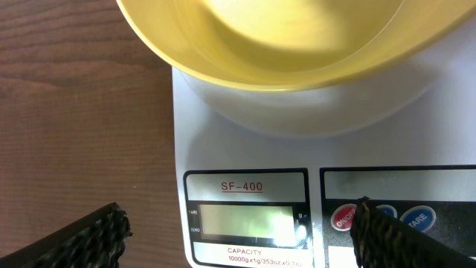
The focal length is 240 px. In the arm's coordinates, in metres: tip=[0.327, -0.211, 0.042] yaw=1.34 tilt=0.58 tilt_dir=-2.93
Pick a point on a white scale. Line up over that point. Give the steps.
White scale: at (270, 189)
Where the gripper would land: (254, 203)
Gap right in the image ≈ 0.008 m
Gap up in the image ≈ 0.008 m
Image right, in the arm's axes = (cos(yaw), sin(yaw)) = (cos(1.34), sin(1.34)) = (0.229, 0.973)
Image up, in the arm's axes = (-sin(yaw), cos(yaw)) = (-0.973, 0.229)
Move = gap right × image right + gap up × image up = 0.008 × (0.229, 0.973) + 0.008 × (-0.973, 0.229) = (-0.006, 0.010) m
Goal = tip + move = (0.327, -0.211) + (-0.006, 0.010) = (0.321, -0.201) m
Length of the move = √((-0.006)² + 0.010²) = 0.012 m
Lined up before the move (within 0.02 m)? 0.012 < 0.02, so yes
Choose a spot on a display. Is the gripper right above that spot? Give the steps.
Display: at (265, 222)
Where the gripper would land: (254, 203)
Gap right in the image ≈ 0.005 m
Gap up in the image ≈ -0.009 m
Image right, in the arm's axes = (cos(yaw), sin(yaw)) = (cos(1.34), sin(1.34)) = (0.229, 0.973)
Image up, in the arm's axes = (-sin(yaw), cos(yaw)) = (-0.973, 0.229)
Move = gap right × image right + gap up × image up = 0.005 × (0.229, 0.973) + (-0.009) × (-0.973, 0.229) = (0.010, 0.003) m
Goal = tip + move = (0.327, -0.211) + (0.010, 0.003) = (0.337, -0.208) m
Length of the move = √(0.010² + 0.003²) = 0.010 m
Lined up (within 0.02 m)? 0.010 < 0.02, so yes
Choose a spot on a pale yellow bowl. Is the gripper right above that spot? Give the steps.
Pale yellow bowl: at (283, 45)
Where the gripper would land: (254, 203)
Gap right in the image ≈ 0.016 m
Gap up in the image ≈ 0.075 m
Image right, in the arm's axes = (cos(yaw), sin(yaw)) = (cos(1.34), sin(1.34)) = (0.229, 0.973)
Image up, in the arm's axes = (-sin(yaw), cos(yaw)) = (-0.973, 0.229)
Move = gap right × image right + gap up × image up = 0.016 × (0.229, 0.973) + 0.075 × (-0.973, 0.229) = (-0.069, 0.033) m
Goal = tip + move = (0.327, -0.211) + (-0.069, 0.033) = (0.258, -0.178) m
Length of the move = √((-0.069)² + 0.033²) = 0.076 m
Lined up (within 0.02 m)? 0.076 ≥ 0.02, so no
